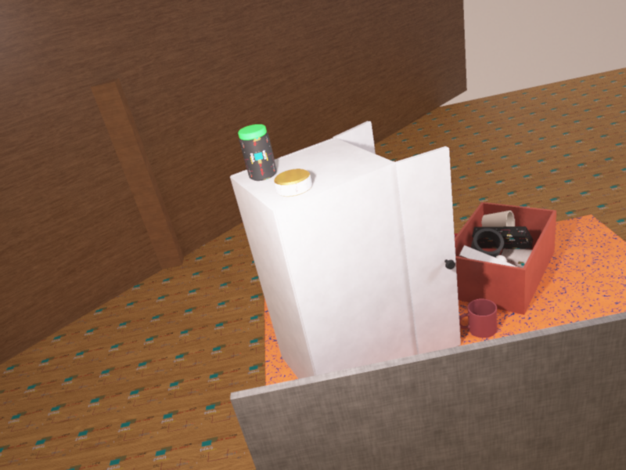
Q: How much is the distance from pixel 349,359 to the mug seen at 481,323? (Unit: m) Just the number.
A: 0.43
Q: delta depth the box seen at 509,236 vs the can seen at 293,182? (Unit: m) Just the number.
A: 0.58
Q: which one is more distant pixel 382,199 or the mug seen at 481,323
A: mug seen at 481,323
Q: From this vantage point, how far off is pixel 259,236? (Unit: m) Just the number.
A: 1.33
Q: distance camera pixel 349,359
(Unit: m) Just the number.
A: 1.41
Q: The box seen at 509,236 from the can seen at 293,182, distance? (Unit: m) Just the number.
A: 0.91
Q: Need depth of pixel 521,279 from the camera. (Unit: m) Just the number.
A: 1.57
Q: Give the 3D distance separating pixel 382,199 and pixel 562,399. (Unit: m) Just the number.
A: 0.63
